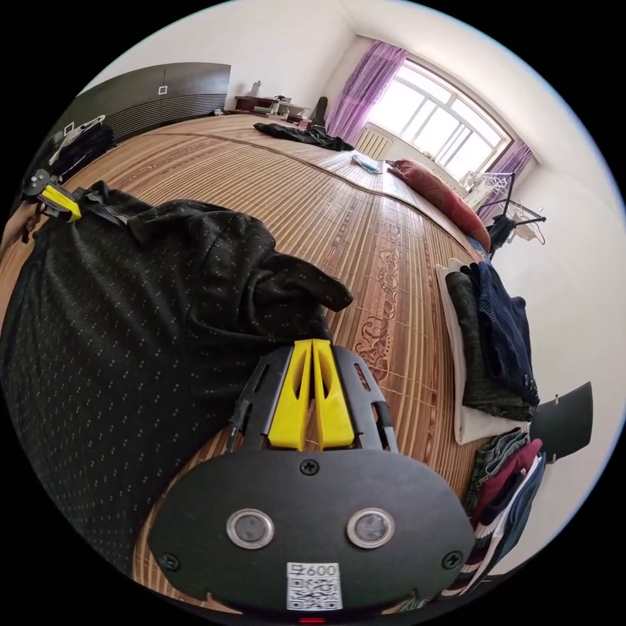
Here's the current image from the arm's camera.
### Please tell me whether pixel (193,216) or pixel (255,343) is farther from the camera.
pixel (193,216)

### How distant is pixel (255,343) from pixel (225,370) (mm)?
roughly 41 mm

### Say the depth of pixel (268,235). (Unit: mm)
roughly 231 mm

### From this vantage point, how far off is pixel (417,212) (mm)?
roughly 495 mm

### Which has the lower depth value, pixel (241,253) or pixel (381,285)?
pixel (241,253)

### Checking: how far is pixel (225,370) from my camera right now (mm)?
roughly 162 mm

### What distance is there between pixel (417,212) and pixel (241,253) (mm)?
roughly 588 mm

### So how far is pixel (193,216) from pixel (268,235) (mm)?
roughly 122 mm

